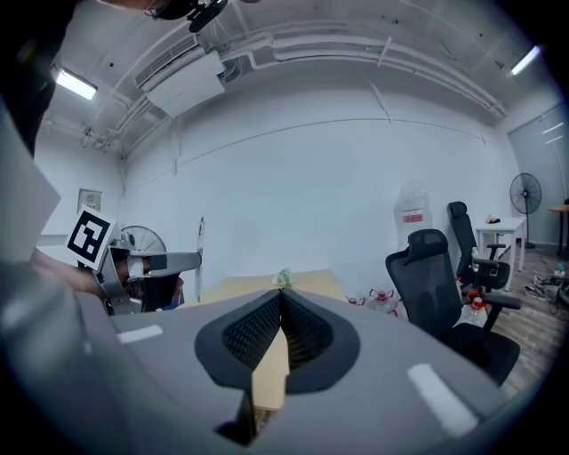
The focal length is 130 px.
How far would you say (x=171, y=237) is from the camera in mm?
1443

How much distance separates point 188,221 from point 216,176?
0.62 metres

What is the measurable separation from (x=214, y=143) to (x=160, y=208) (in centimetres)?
116.1

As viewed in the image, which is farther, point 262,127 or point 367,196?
point 262,127

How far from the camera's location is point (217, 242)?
130.2 cm

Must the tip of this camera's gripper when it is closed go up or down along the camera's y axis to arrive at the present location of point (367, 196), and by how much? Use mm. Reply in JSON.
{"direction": "up", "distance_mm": 290}

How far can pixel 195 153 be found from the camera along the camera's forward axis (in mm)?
1393

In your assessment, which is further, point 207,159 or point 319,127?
point 207,159

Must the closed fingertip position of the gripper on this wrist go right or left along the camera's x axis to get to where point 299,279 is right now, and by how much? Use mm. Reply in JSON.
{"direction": "right", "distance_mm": 152}

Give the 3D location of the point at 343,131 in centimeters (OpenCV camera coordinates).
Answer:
(61.2, -89.9, 108.1)

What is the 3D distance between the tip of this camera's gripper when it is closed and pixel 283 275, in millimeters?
894

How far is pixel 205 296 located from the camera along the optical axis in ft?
2.83

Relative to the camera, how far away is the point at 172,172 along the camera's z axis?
1.46 m

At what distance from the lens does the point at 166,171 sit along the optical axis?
1484 mm

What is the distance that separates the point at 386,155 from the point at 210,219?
1867mm

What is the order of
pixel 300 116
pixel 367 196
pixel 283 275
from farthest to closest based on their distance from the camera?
pixel 300 116, pixel 367 196, pixel 283 275

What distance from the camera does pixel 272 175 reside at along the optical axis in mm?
1204

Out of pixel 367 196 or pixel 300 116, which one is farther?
pixel 300 116

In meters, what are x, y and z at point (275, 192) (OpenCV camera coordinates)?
(-0.047, -0.286, 1.197)

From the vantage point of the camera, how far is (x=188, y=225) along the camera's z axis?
1.38 m

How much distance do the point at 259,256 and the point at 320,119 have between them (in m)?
1.48

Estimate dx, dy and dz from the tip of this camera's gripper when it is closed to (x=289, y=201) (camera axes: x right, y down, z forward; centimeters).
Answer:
(8.6, -25.3, 106.6)

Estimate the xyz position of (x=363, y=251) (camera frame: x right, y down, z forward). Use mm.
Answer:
(718, 243, 1048)

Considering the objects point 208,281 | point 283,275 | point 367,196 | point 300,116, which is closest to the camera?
point 283,275

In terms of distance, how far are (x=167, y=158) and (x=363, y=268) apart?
8.986 ft

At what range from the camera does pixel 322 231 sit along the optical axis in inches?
43.95

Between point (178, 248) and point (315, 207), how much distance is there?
1642 millimetres
